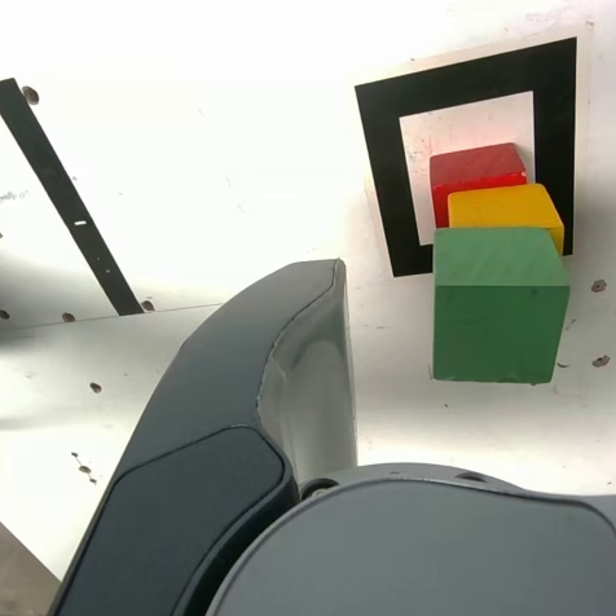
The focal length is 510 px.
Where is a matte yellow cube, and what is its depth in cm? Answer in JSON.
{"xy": [517, 206], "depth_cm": 19.8}
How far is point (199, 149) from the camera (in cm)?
26.6
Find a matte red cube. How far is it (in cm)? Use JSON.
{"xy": [485, 167], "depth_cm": 22.4}
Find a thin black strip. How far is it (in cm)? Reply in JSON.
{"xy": [4, 93], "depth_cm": 26.3}
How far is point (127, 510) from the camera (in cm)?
6.6
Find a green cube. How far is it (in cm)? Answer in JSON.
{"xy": [502, 285], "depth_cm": 15.4}
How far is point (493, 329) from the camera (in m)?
0.162
